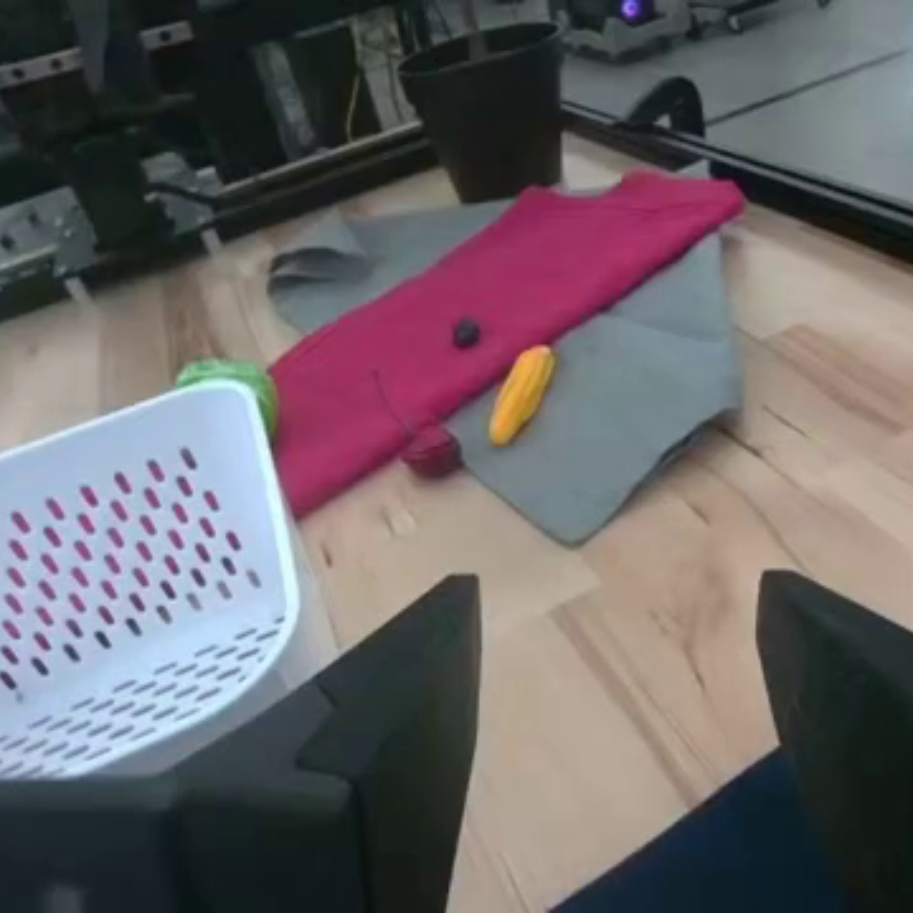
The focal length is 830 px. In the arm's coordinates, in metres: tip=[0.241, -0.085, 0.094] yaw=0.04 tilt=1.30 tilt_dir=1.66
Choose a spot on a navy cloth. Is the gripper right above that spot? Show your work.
Navy cloth: pixel (734, 861)
Spot straight below the gripper: below the image
Gap right in the image: about 0.015 m
Gap up in the image: about 0.020 m
Image right, in the arm's axes = (cos(yaw), sin(yaw)) = (cos(0.04), sin(0.04)) = (0.999, 0.040)
Image up, in the arm's axes = (-sin(yaw), cos(yaw)) = (-0.040, 0.999)
Move = gap right * image right + gap up * image up = 0.015 * (0.999, 0.040) + 0.020 * (-0.040, 0.999) = (0.014, 0.021) m
New position = tip + move = (0.241, -0.085) + (0.014, 0.021) = (0.255, -0.064) m
Length of the move = sqrt(0.014^2 + 0.021^2) = 0.025 m
Lined up (within 0.02 m)? 0.025 >= 0.02, so no
